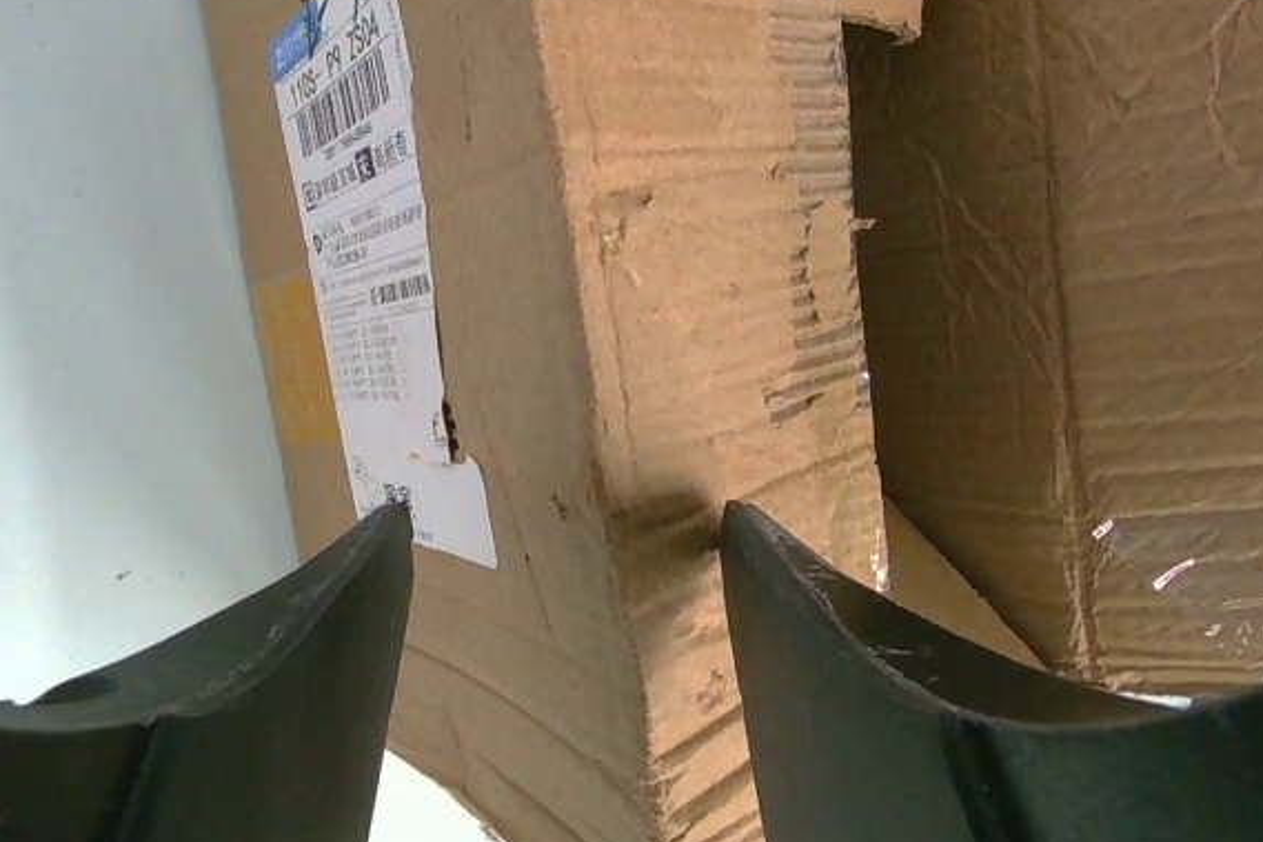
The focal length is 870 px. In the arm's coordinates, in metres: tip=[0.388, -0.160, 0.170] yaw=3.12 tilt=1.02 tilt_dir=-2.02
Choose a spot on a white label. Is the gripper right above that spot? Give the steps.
White label: at (367, 238)
Where the gripper would land: (562, 503)
Error right in the picture ≈ -0.018 m
Error up in the picture ≈ 0.052 m
Picture right, in the arm's axes = (cos(yaw), sin(yaw)) = (cos(3.12), sin(3.12)) = (-1.000, 0.022)
Picture up, in the arm's axes = (-sin(yaw), cos(yaw)) = (-0.022, -1.000)
Move = error right * picture right + error up * picture up = -0.018 * (-1.000, 0.022) + 0.052 * (-0.022, -1.000) = (0.017, -0.052) m
New position = tip + move = (0.388, -0.160) + (0.017, -0.052) = (0.405, -0.212) m
Length of the move = sqrt(0.017^2 + (-0.052)^2) = 0.055 m
Lined up (within 0.02 m)? 0.055 >= 0.02, so no
